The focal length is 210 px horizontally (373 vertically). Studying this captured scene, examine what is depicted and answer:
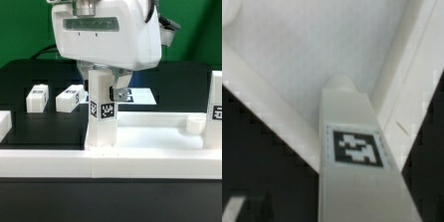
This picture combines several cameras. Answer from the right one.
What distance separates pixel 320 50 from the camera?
16.3 cm

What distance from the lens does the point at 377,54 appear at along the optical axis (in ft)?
0.545

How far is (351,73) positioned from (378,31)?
0.028 m

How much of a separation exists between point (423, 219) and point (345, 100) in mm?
119

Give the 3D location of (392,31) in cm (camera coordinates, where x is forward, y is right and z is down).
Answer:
(16.4, 4.6, -3.5)

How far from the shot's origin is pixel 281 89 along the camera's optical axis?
16.7cm

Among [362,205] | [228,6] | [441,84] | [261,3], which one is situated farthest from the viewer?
[441,84]

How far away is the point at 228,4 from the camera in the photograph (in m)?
0.133

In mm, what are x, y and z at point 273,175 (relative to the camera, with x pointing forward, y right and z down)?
(181, -50, 31)

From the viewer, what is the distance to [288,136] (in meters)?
0.146

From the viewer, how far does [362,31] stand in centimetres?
16.3

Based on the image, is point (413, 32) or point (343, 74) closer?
point (413, 32)

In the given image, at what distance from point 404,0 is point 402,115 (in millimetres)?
51

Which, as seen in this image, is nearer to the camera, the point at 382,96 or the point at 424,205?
the point at 382,96

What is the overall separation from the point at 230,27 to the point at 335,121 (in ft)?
0.317

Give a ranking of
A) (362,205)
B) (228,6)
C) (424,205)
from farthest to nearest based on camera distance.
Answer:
1. (424,205)
2. (228,6)
3. (362,205)

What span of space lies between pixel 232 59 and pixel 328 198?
0.361 feet

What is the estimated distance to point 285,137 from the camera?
0.146 meters

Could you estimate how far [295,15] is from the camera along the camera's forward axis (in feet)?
0.517

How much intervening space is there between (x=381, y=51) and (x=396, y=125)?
3.7 cm

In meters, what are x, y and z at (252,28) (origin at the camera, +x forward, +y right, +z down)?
(0.158, -0.059, -0.034)

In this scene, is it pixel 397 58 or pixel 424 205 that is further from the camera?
pixel 424 205

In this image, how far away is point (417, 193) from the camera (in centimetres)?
19.3
